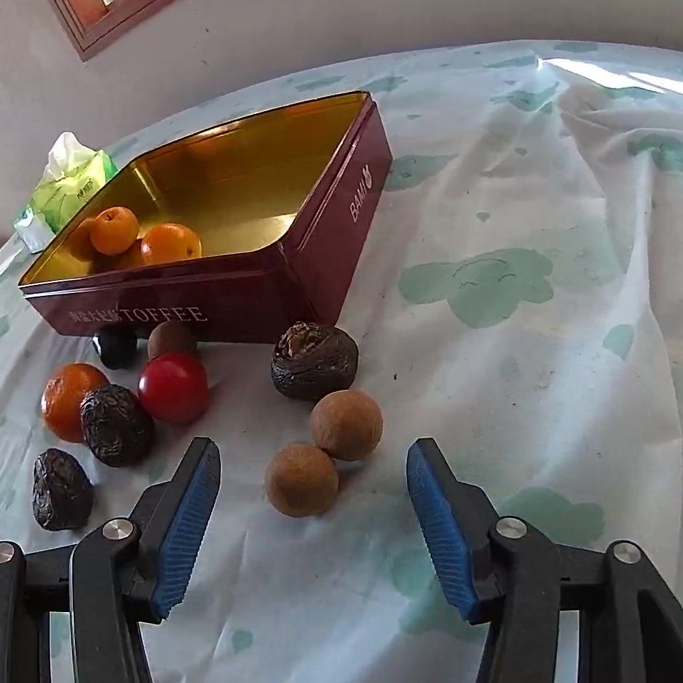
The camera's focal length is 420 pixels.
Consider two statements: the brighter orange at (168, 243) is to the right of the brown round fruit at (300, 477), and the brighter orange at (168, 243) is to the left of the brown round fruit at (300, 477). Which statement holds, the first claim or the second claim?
the second claim
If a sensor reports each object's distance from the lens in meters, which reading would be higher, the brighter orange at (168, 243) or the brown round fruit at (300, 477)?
the brighter orange
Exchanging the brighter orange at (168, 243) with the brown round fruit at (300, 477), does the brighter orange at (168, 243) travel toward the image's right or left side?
right
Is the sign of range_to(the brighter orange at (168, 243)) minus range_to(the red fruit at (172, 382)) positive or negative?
positive
